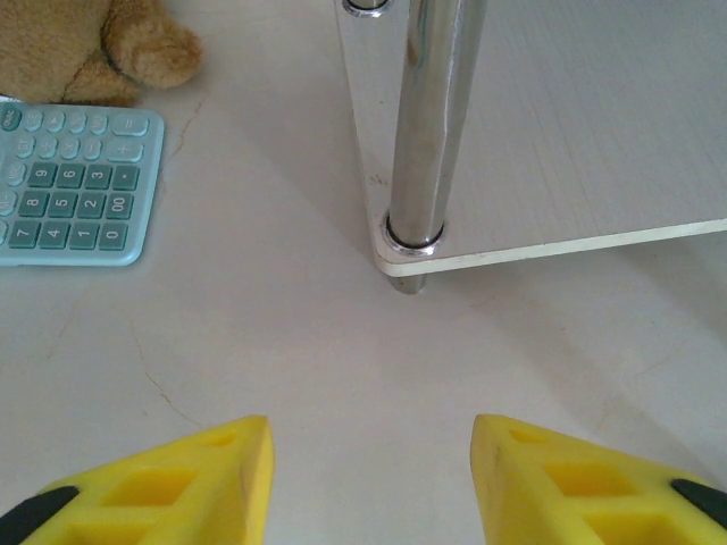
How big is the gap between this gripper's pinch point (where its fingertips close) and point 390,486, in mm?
155

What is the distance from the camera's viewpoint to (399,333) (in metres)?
0.259

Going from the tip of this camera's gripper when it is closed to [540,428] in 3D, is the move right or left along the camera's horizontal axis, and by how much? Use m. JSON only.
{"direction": "right", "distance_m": 0.031}

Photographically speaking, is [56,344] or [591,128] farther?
[56,344]

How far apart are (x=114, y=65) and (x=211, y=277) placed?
178 millimetres

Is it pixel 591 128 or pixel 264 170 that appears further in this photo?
pixel 264 170

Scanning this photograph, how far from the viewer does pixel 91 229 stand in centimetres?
27.3

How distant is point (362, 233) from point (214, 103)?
0.509 feet

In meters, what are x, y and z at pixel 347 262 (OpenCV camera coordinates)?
(-0.011, -0.006, 0.277)

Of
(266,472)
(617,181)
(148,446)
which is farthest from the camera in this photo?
(148,446)

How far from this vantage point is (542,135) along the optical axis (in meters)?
0.230

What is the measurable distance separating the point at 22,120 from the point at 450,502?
359 millimetres

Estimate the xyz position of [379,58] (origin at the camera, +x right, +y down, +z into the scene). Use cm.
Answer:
(0.9, -12.2, 25.4)

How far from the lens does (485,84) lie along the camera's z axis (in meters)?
0.244

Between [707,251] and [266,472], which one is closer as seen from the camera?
[266,472]

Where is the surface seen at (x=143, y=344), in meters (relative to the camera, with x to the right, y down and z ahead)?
(-0.130, 0.043, 0.262)

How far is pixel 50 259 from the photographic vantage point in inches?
10.52

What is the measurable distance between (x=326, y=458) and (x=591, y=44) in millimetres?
273

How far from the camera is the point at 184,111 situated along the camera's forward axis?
0.327m

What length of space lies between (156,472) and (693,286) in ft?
0.986

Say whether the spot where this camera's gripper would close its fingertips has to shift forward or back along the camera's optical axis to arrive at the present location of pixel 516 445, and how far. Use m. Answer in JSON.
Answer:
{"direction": "back", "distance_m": 0.019}

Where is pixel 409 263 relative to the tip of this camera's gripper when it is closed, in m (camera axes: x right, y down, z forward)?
(0.019, -0.038, 0.111)

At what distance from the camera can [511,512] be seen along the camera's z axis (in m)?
0.069

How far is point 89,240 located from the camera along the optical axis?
27.1 cm

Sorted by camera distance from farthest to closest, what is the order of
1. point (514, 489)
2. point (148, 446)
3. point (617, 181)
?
point (148, 446) → point (617, 181) → point (514, 489)

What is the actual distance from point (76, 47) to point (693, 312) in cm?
42.1

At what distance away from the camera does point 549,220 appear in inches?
8.32
